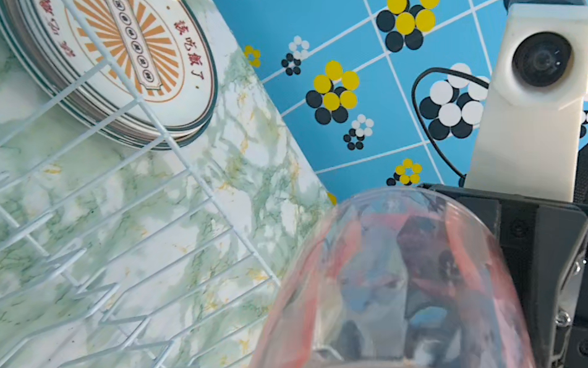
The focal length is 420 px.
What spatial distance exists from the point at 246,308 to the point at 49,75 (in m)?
0.263

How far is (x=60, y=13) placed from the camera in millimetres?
384

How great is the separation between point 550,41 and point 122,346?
1.159ft

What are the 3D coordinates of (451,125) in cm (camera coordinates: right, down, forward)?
(25.4, -8.9, 63.6)

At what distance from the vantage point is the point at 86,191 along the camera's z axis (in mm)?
384

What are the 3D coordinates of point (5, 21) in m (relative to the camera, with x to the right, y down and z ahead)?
(-0.193, -0.103, 0.352)

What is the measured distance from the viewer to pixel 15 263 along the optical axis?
32.8 cm

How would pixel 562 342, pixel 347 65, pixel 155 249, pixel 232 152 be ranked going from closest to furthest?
pixel 562 342
pixel 155 249
pixel 232 152
pixel 347 65

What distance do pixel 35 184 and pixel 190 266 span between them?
0.139 metres

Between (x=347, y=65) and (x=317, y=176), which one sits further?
(x=317, y=176)

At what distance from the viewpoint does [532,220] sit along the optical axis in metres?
0.148

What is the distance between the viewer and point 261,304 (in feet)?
1.622

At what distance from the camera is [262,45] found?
0.689 metres

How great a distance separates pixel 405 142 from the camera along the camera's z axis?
2.219ft

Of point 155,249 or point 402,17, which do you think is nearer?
point 155,249

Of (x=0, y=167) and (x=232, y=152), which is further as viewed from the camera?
(x=232, y=152)

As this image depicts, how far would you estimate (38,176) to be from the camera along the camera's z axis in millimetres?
359

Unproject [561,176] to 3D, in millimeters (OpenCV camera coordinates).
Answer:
(115, -4, 159)

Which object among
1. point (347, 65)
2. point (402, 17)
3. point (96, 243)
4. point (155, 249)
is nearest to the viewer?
point (96, 243)

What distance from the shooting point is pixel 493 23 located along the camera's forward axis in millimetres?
553

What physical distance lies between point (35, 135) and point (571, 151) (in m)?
0.372

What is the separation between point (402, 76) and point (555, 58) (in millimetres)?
503

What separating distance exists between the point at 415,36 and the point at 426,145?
159 millimetres
